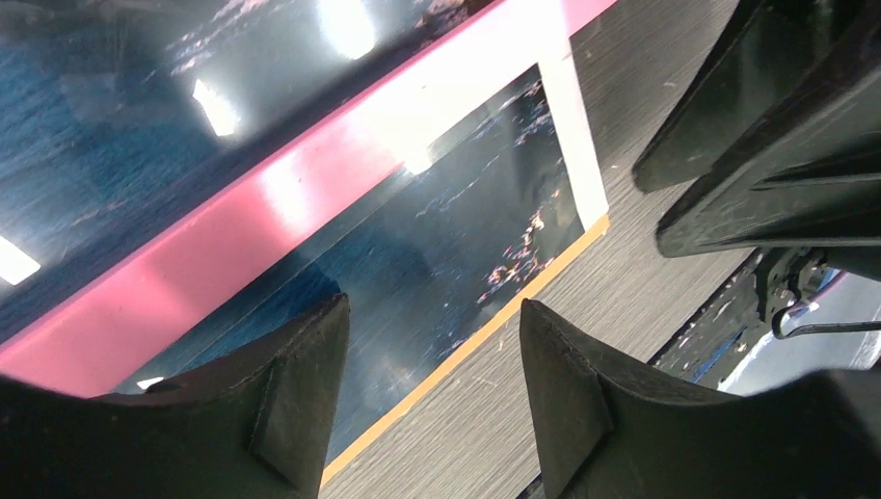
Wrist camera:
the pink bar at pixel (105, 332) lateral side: left
